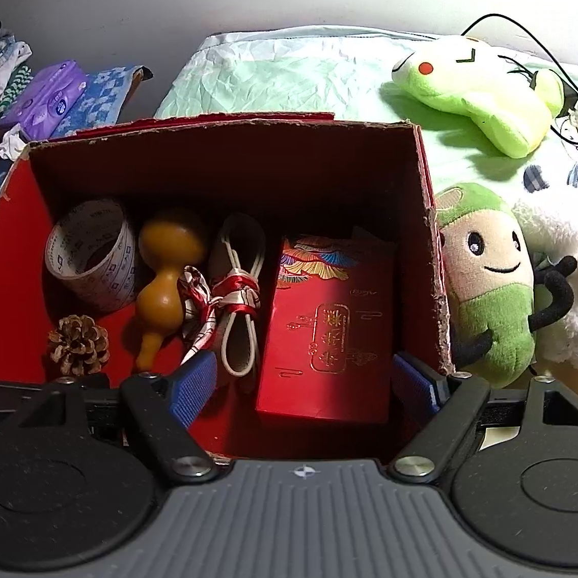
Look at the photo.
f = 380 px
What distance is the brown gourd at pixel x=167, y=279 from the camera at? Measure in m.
0.278
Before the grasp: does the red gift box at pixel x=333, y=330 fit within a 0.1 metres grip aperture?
yes
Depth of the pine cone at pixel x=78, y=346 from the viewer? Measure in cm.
24.8
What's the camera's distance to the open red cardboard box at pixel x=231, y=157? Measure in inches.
9.7
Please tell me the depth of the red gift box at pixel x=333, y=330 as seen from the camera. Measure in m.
0.241
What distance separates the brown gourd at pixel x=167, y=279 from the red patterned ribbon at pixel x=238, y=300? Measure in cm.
6.6
